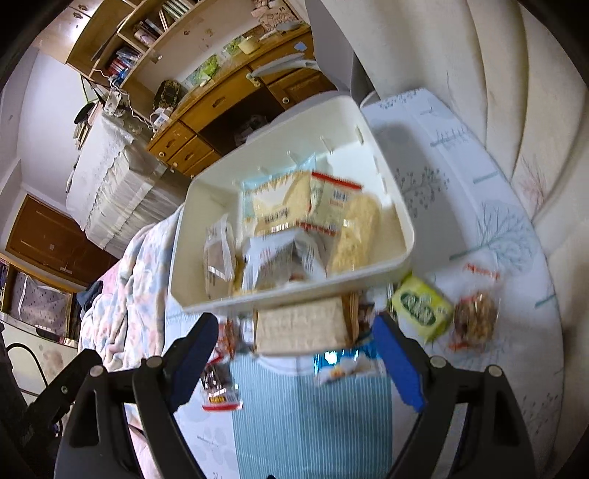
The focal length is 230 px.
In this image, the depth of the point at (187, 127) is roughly 40.7 in.
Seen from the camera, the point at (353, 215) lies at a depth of 8.6 in.
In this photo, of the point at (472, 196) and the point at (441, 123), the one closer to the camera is the point at (472, 196).
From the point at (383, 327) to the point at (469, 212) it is 8.1 in.
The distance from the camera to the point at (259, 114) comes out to 55.9 in.
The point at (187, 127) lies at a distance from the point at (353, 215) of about 49.6 in.
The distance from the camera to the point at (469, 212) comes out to 7.9 in.
